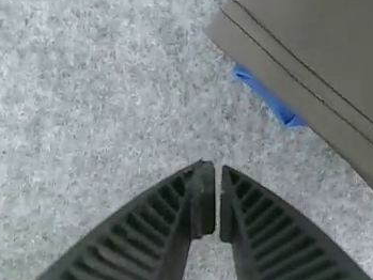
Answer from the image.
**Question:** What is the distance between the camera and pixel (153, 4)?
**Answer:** around 246 mm

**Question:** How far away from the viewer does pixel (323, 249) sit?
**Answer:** around 97 mm

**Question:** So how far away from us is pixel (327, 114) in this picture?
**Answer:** around 195 mm

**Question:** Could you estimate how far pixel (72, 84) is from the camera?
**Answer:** around 257 mm

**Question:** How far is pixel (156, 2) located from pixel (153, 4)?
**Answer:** around 2 mm

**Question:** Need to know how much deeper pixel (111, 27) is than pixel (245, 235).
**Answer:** around 144 mm

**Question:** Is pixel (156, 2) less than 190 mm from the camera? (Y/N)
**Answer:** N

